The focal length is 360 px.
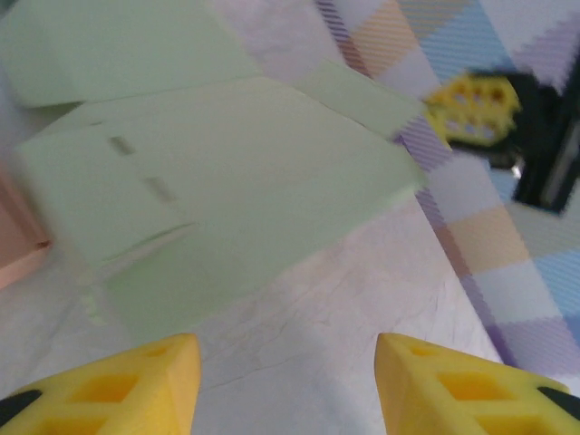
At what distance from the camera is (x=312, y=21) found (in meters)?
0.505

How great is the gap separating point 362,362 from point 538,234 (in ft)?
1.090

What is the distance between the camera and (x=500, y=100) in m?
0.214

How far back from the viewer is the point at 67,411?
0.058 m

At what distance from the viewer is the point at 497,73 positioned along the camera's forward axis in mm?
214

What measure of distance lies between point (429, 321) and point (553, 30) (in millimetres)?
377

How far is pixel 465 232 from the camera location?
552 mm

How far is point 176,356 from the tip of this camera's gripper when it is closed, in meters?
0.030

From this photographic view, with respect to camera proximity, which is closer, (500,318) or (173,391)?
(173,391)

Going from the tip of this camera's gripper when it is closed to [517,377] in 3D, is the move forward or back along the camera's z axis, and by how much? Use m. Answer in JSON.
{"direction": "back", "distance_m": 0.026}

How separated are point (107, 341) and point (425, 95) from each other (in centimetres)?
52.7

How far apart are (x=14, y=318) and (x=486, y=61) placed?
57.2 centimetres

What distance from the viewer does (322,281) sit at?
0.347 m

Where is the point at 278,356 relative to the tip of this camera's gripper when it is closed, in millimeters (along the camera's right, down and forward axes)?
(-6, 78, 198)

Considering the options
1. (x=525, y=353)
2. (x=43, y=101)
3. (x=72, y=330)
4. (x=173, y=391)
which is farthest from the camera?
(x=525, y=353)

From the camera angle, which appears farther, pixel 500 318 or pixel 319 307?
pixel 500 318

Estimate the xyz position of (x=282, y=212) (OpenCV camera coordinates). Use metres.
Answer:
(-0.001, -0.003, 0.188)

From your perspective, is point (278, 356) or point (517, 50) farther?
point (517, 50)

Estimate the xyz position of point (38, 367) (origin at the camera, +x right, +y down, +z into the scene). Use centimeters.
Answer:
(-13.8, 8.4, 19.8)

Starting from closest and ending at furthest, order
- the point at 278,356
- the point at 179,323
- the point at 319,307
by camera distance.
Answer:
the point at 179,323 → the point at 278,356 → the point at 319,307

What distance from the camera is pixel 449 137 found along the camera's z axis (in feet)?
0.772

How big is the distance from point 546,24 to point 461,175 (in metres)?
0.206

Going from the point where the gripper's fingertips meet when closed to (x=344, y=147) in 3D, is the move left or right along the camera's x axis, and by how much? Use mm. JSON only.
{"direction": "right", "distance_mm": 39}

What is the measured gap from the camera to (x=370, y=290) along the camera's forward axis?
1.261 ft

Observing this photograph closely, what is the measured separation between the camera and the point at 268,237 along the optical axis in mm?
176

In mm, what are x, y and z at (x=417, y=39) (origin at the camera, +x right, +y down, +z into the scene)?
(197, -267, 526)

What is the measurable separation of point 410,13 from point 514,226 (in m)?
0.345
